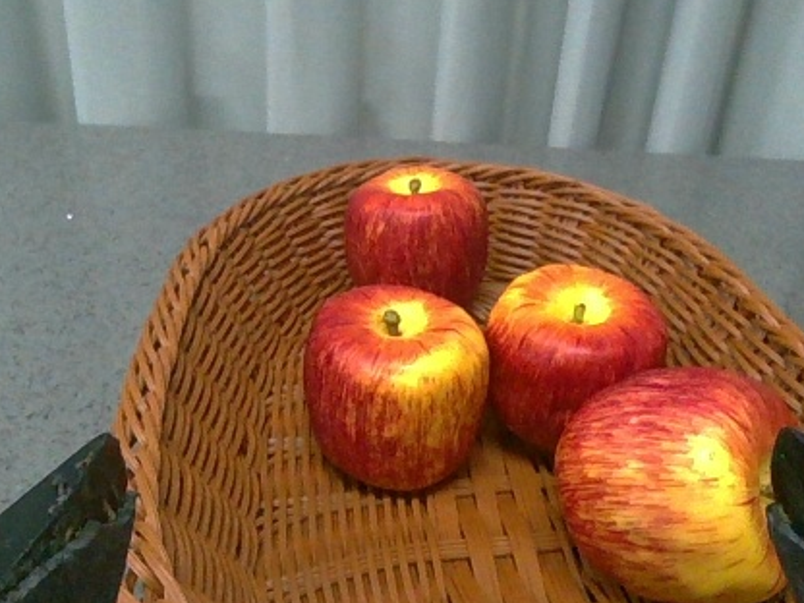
Distance from the fingertips to the red-yellow apple located at (663, 457): 14.0 cm.
The straight-line distance between the gripper tips and the basket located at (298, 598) is 16.9 cm.
To be level with the red apple located at (397, 356), the gripper must still advance 13.8 cm.
